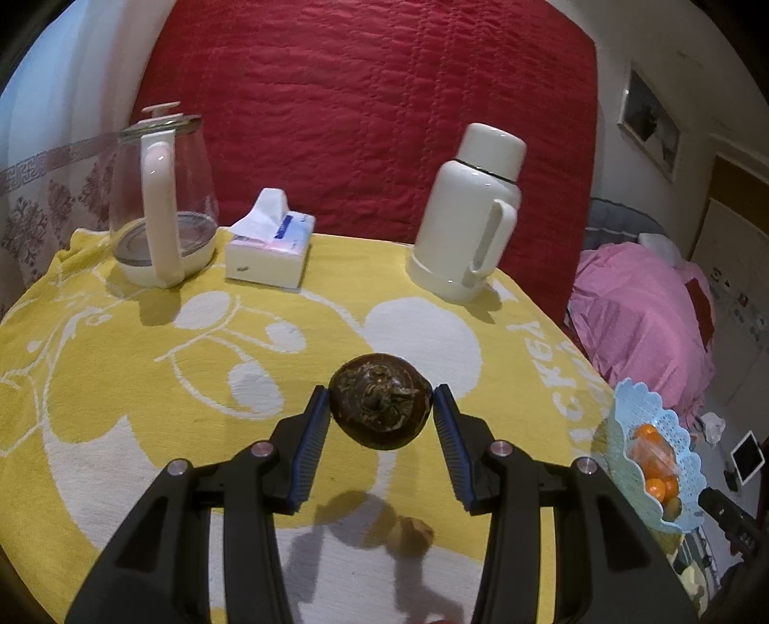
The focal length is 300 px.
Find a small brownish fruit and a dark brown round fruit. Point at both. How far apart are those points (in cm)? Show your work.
Small brownish fruit: at (411, 534), depth ≈ 15.3 cm
Dark brown round fruit: at (380, 407), depth ≈ 10.7 cm
Offset across the image ≈ 10.9 cm
Depth offset = 15.3 − 10.7 = 4.6 cm
Straight-line distance = √(offset across the image² + depth offset²) = √(10.9² + 4.6²) = 11.8 cm
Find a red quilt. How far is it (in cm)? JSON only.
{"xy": [365, 106], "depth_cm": 69.4}
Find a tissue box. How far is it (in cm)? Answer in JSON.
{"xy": [269, 247], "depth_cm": 30.4}
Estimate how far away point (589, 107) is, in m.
0.81
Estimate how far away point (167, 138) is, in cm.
18.9
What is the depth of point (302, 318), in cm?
29.2
